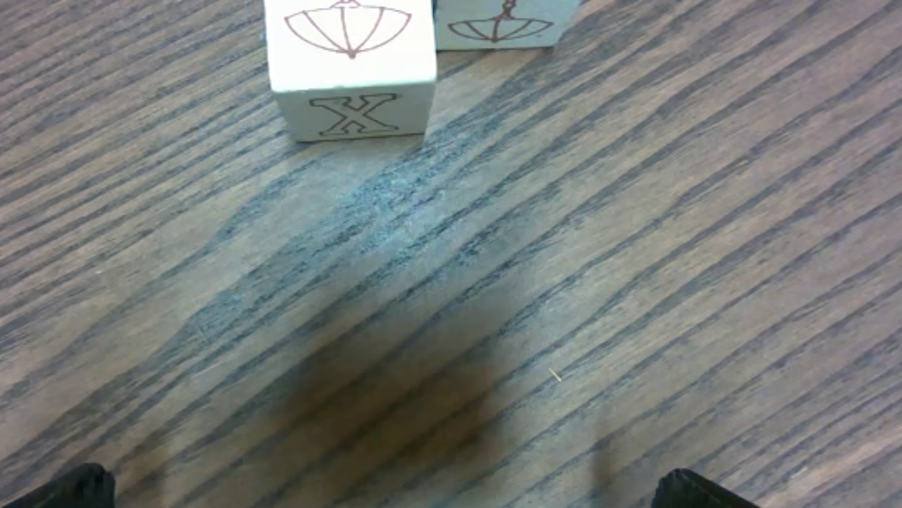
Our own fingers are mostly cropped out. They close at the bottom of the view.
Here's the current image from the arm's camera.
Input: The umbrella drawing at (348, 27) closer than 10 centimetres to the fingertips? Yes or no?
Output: Yes.
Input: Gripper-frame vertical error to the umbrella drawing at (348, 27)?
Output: 7.5 centimetres up.
